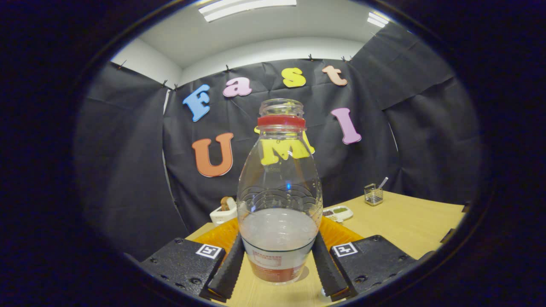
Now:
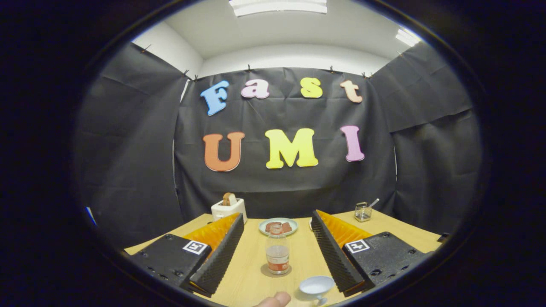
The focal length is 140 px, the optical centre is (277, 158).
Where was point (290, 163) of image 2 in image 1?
[285, 157]
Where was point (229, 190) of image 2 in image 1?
[226, 194]
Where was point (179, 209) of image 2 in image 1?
[182, 221]
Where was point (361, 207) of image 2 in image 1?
[371, 189]
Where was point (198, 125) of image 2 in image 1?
[185, 133]
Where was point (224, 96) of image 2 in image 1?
[207, 100]
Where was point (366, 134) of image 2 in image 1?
[358, 115]
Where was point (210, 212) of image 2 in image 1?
[210, 220]
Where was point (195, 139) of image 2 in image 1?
[184, 147]
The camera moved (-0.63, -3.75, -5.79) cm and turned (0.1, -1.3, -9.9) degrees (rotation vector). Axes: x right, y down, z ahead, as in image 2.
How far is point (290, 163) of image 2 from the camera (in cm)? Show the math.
Same point in image 1: (285, 157)
Lens distortion: small
Without the rotation = (285, 157) rotated by (-0.1, 1.3, 9.9) degrees = (288, 159)
Shift in y = 159 - 163 = -4 px, too small to triangulate
Estimated depth ~ 89.8 cm
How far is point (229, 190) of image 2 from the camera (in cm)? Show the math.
Same point in image 1: (226, 194)
Lens distortion: too large to triangulate
Estimated depth ~ 86.8 cm
